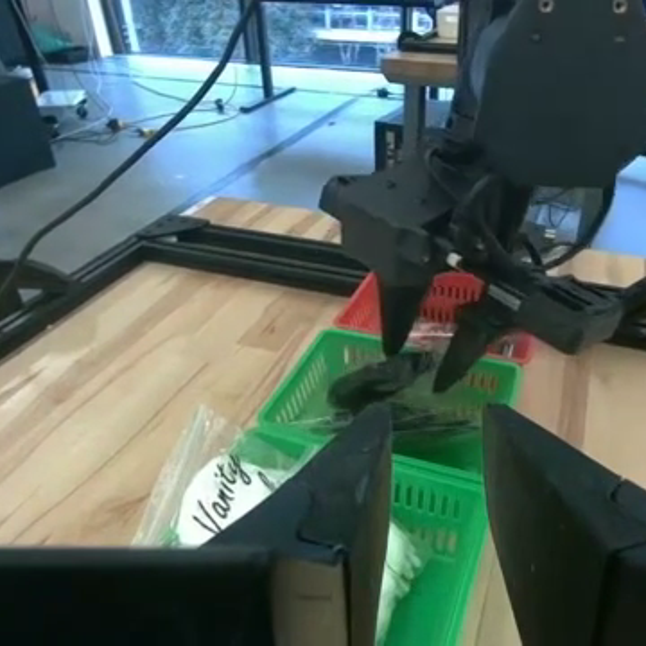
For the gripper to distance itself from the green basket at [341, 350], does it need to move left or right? Right
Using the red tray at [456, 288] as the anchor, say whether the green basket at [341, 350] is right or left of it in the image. Left
